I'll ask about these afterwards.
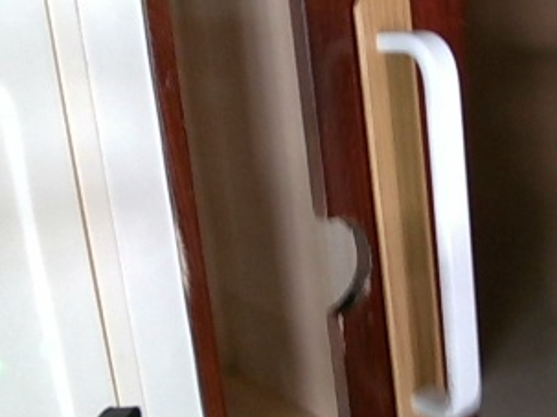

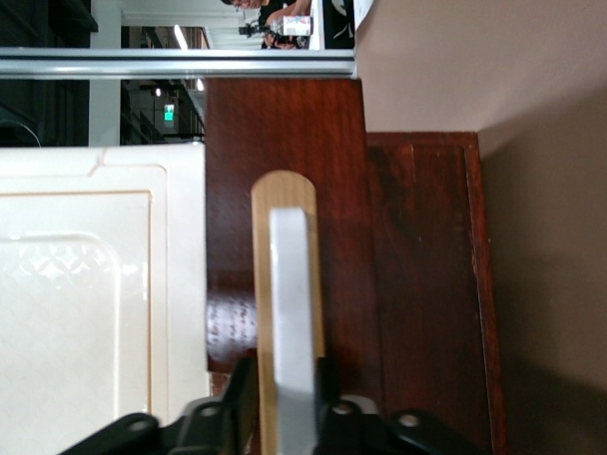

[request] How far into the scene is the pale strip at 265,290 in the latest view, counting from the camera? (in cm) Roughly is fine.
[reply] 16 cm.
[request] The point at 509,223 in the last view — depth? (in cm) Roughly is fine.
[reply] 25 cm.
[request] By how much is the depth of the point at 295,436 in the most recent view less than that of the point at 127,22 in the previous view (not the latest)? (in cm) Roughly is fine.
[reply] 19 cm.
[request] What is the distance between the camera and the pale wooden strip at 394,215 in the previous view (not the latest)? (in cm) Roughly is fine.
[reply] 29 cm.
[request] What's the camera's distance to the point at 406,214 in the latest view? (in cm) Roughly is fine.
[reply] 28 cm.
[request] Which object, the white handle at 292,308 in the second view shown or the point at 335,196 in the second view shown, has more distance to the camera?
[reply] The point at 335,196 in the second view shown.
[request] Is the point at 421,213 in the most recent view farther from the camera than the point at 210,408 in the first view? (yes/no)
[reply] No.
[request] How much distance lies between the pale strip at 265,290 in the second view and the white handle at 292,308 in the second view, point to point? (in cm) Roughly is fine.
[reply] 2 cm.
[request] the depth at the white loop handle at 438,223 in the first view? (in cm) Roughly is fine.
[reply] 27 cm.
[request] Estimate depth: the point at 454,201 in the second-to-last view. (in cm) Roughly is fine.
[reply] 27 cm.
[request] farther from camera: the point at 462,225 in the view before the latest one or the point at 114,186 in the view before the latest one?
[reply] The point at 114,186 in the view before the latest one.
